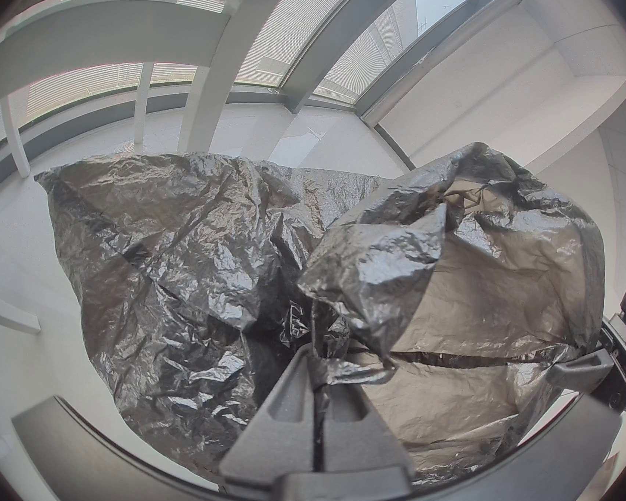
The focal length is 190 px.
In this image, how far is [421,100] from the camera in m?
1.652

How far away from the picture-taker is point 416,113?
1782 mm

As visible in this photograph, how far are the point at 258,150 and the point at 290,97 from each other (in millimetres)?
512

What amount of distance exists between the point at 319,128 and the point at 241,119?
0.553 meters

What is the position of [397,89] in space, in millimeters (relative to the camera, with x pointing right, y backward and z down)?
(898, -1533, -1712)

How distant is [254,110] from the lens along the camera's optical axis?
72.4 cm

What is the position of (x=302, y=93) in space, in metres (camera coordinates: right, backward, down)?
(-0.053, -0.817, -0.821)

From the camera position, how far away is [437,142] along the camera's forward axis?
1.867 m

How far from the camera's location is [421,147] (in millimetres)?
2007

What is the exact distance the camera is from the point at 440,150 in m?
1.903

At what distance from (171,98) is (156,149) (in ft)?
0.749

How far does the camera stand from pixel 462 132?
1642 millimetres

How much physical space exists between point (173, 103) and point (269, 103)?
52.3cm

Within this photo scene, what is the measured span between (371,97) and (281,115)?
5.033ft

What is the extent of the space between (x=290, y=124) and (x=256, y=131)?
10.18 inches

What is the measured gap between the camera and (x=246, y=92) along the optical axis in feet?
2.134

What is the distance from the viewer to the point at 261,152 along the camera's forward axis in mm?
635

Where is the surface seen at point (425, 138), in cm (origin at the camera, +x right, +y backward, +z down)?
(138.2, -191.0, -137.2)
